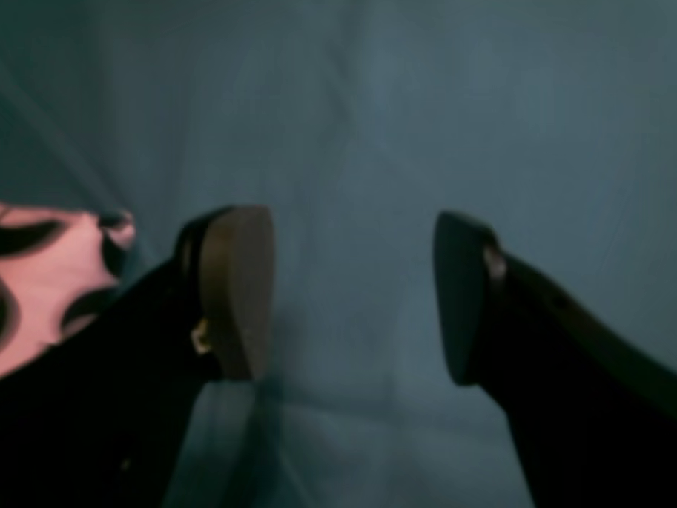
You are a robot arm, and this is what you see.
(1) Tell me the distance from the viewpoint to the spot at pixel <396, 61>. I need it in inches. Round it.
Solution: 8 inches
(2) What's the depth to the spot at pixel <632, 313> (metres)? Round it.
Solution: 0.17 metres
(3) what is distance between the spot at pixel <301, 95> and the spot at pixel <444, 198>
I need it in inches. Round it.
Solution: 4 inches
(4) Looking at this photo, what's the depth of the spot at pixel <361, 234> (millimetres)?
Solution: 197 millimetres
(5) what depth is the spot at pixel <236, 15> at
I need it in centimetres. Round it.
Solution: 23 centimetres
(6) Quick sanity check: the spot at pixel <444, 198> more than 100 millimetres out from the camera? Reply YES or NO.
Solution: YES
